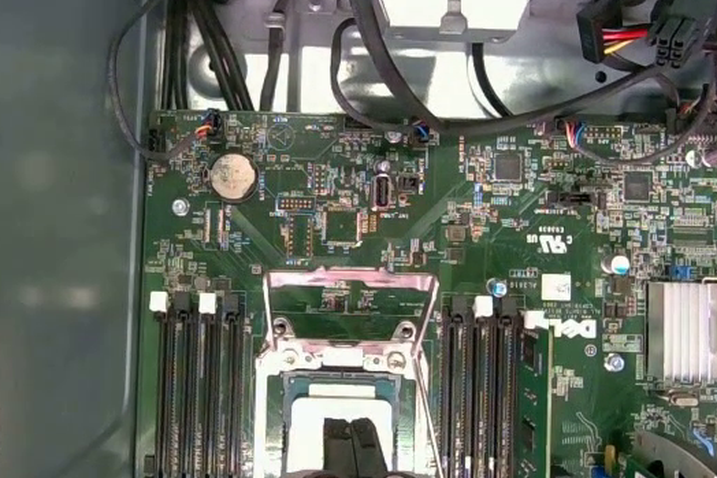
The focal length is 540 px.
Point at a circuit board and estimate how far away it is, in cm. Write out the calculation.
Location: (508, 252)
Endpoints: (142, 313), (646, 323)
Apparent span = sqrt((646 - 142)^2 + (323 - 313)^2) = 504 px
Physical span ≈ 22.5 cm
Depth = focal length * physical span / apparent span = 540 * 22.5 / 504 = 24.1 cm
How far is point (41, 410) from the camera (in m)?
0.163
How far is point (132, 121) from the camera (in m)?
0.229
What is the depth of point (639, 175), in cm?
24.1
